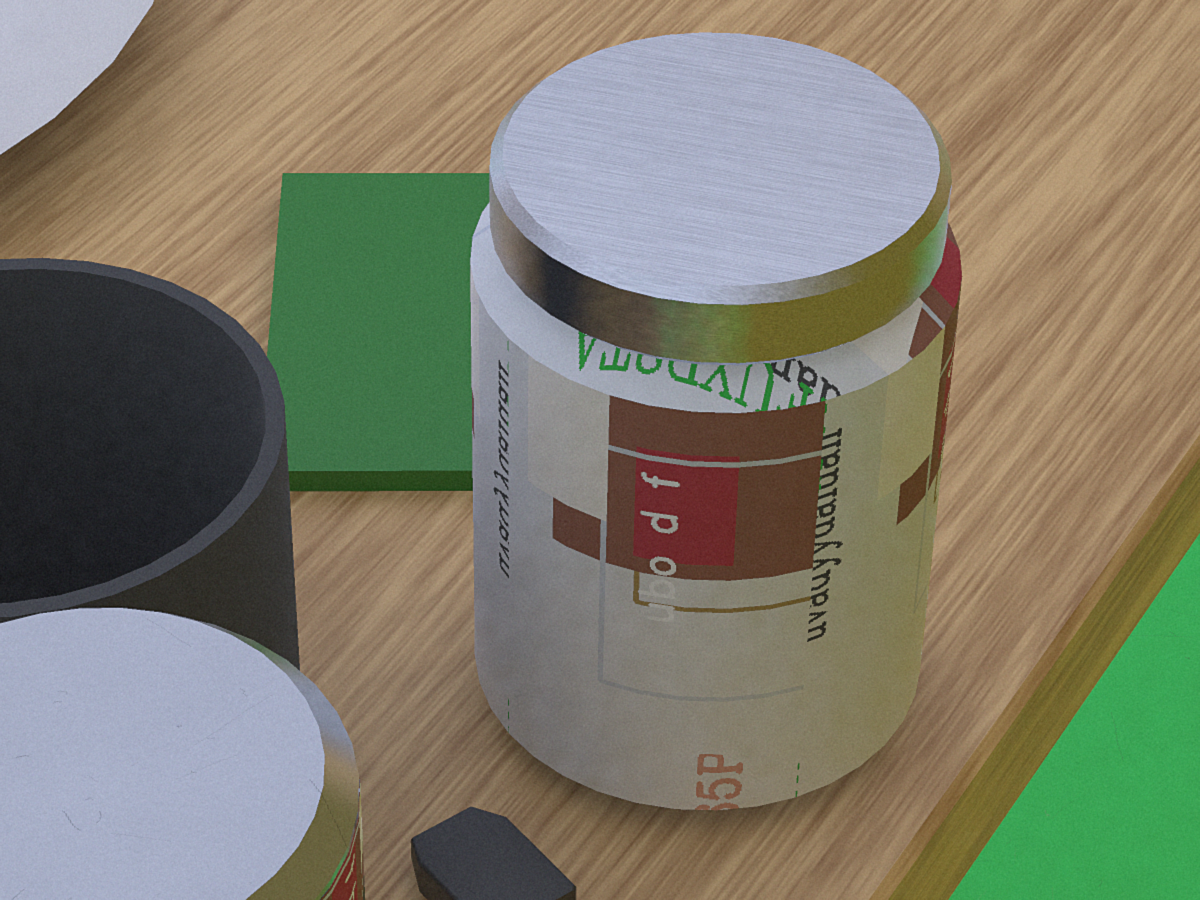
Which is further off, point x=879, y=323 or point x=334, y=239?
Point x=334, y=239.
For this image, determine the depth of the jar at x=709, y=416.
20 in.
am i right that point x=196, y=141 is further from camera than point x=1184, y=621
Nope.
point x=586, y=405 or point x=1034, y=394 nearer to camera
Point x=586, y=405.
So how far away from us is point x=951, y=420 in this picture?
25 in.
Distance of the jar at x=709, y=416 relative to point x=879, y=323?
1 in.
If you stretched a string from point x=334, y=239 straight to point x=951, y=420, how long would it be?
5 in.
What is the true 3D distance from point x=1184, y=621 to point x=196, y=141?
38 in.
